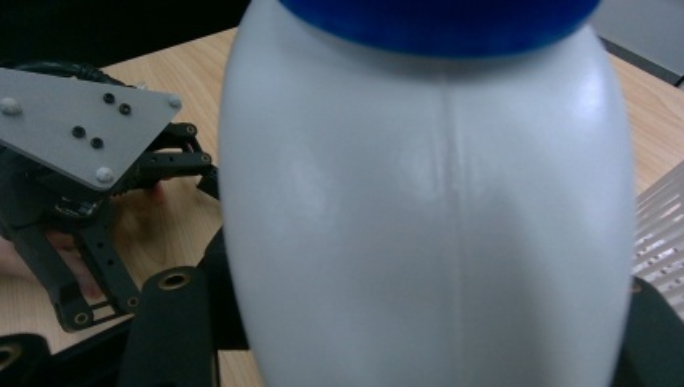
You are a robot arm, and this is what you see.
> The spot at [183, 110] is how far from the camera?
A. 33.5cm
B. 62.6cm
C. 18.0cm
A
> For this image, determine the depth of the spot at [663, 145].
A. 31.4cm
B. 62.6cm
A
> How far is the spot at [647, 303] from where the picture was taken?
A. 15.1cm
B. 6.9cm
B
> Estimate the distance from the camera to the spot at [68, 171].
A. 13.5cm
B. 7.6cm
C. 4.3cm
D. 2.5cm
A
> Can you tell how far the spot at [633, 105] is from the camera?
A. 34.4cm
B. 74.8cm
A
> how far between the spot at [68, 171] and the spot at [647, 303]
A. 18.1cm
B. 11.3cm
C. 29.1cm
A
